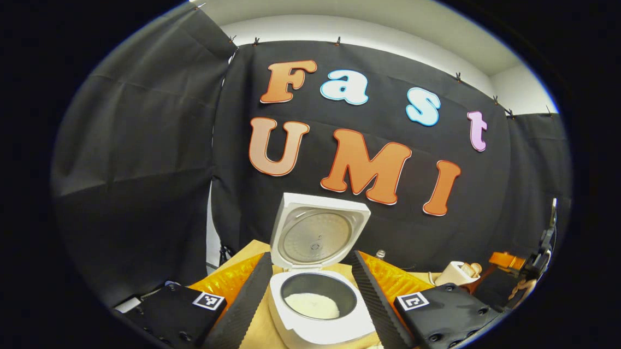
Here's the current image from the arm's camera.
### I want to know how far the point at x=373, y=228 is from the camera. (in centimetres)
74.3 centimetres

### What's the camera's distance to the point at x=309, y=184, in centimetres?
80.3 centimetres

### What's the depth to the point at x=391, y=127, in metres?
0.705 metres

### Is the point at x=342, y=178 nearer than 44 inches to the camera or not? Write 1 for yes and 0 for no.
1

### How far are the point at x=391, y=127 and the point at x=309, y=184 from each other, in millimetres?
484 millimetres

